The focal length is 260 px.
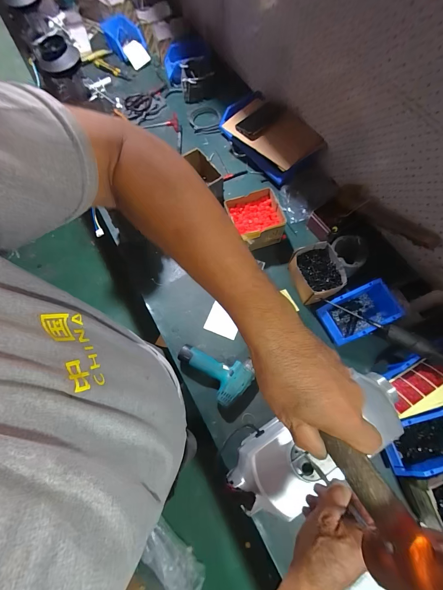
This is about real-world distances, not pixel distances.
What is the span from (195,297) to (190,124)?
0.702m

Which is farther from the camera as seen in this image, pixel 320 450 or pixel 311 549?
pixel 311 549

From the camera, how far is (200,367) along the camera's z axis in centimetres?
67.8

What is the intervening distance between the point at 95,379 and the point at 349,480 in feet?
0.778

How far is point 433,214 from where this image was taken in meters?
0.687

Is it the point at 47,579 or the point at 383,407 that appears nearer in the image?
the point at 47,579

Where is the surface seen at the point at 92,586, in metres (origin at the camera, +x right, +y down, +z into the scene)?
(-0.086, 0.193, 0.158)

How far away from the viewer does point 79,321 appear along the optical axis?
0.755 feet

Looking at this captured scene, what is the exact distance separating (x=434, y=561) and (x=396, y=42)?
86.6 centimetres

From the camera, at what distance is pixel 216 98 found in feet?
3.594

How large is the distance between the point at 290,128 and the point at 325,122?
113mm

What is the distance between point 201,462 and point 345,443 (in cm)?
134.0

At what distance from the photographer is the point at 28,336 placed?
0.577 ft

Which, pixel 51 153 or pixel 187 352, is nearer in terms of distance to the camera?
pixel 51 153

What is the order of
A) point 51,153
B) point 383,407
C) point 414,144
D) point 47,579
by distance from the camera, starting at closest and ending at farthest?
1. point 47,579
2. point 51,153
3. point 383,407
4. point 414,144

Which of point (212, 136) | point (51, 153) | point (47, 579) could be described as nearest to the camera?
point (47, 579)

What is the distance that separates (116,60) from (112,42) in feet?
0.214

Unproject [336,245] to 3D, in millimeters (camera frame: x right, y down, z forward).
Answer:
(331, -140, 787)

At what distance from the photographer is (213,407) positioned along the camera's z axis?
679 mm

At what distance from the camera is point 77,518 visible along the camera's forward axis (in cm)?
15.8

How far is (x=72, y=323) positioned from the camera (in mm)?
223

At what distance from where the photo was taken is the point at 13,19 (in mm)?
887

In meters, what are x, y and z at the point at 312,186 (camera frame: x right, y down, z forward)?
(0.308, -0.367, 0.939)
